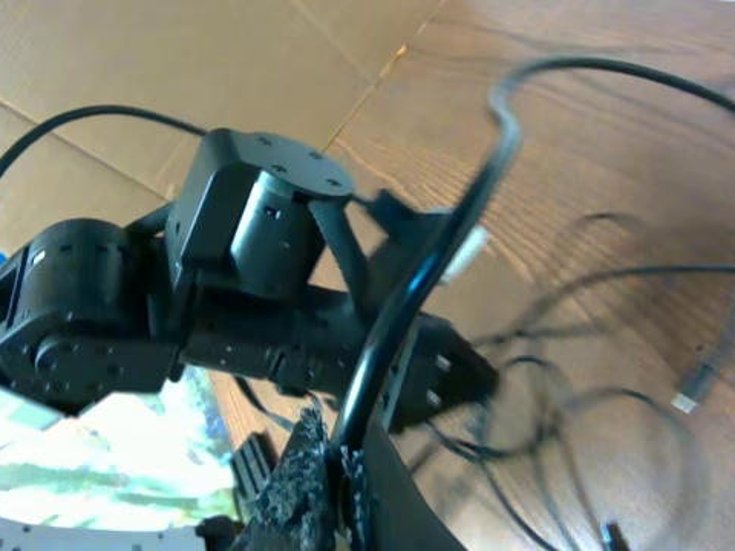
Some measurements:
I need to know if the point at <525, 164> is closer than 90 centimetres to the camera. Yes.
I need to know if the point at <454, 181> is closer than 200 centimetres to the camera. Yes.
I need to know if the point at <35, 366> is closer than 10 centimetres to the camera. No.
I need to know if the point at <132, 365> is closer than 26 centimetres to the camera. Yes.
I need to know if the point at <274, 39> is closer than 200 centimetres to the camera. Yes.
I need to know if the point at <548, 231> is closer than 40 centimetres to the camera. No.
